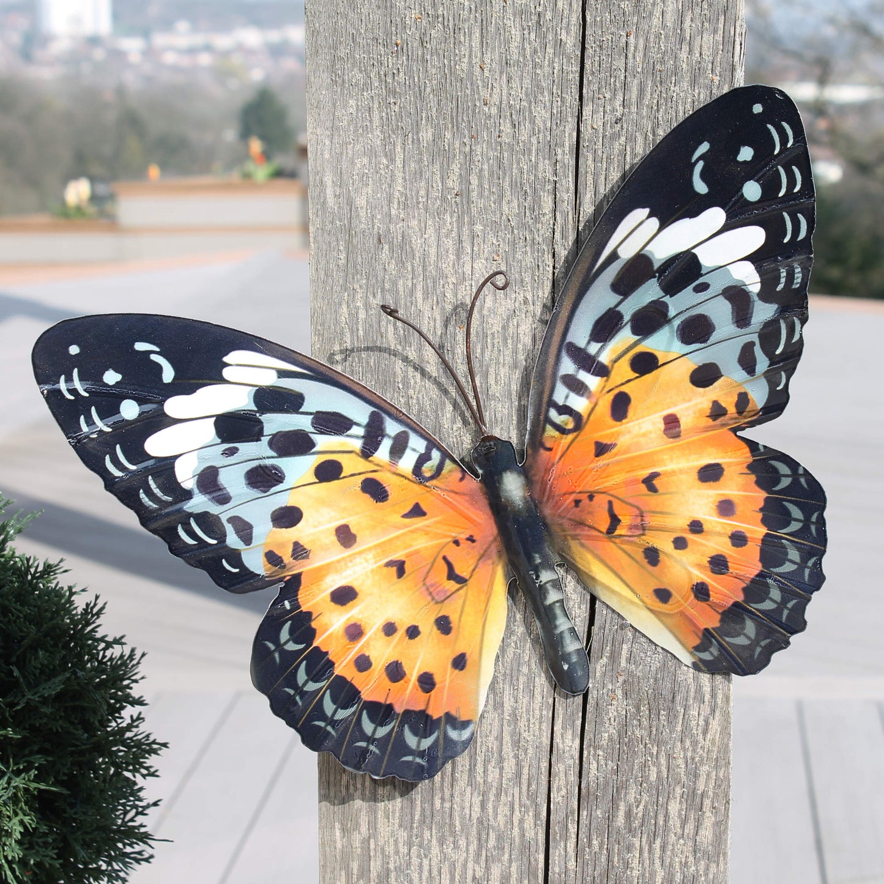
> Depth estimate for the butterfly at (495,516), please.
It's 24.3 in away.
